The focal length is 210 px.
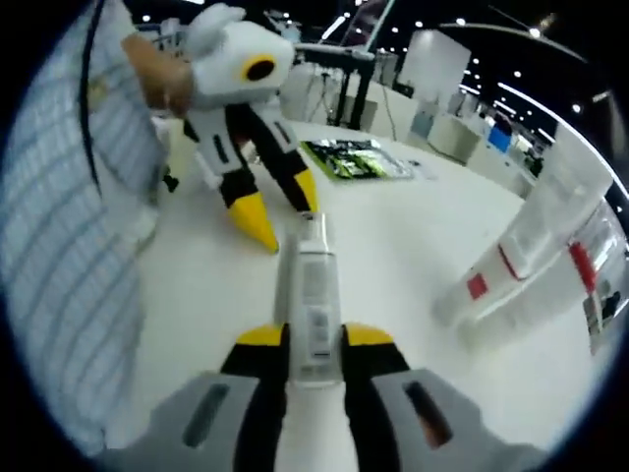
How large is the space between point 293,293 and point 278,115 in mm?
155

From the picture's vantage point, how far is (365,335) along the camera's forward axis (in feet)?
0.304

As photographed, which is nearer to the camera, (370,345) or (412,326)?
(370,345)

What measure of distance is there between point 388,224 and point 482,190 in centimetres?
38.8

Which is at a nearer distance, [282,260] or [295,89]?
[282,260]

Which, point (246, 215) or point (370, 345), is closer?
point (370, 345)

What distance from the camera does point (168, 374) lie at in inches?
3.36

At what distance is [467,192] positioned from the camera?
34.0 cm

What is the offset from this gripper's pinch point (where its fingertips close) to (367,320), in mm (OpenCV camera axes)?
(27, 8, 13)

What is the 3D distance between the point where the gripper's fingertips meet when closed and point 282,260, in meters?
0.063

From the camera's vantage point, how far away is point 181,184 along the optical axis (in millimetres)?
204

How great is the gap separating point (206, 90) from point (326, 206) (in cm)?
16.0

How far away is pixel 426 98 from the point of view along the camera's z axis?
3045 millimetres

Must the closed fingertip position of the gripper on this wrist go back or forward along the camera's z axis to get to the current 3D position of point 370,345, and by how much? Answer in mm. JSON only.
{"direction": "back", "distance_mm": 45}

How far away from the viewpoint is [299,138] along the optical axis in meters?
0.327

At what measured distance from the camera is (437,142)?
2.760 metres

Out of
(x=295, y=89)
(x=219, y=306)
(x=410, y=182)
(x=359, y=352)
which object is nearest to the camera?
(x=359, y=352)

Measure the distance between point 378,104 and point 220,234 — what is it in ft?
6.317

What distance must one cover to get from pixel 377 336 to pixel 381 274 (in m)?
0.087

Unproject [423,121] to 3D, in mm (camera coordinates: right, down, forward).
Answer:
(2078, -2192, 3159)

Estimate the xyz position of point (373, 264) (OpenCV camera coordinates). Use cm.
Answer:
(5.2, 2.6, 17.7)

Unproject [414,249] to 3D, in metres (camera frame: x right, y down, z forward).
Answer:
(0.103, 0.015, 0.199)

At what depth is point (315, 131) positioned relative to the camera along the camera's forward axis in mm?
364

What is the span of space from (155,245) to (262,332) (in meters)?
0.135

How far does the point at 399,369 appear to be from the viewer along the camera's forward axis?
6.2 centimetres

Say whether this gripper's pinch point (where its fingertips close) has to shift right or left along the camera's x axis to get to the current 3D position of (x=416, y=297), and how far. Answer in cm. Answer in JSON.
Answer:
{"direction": "right", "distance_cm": 7.7}

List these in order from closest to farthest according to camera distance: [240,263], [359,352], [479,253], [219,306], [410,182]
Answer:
[359,352]
[219,306]
[240,263]
[479,253]
[410,182]
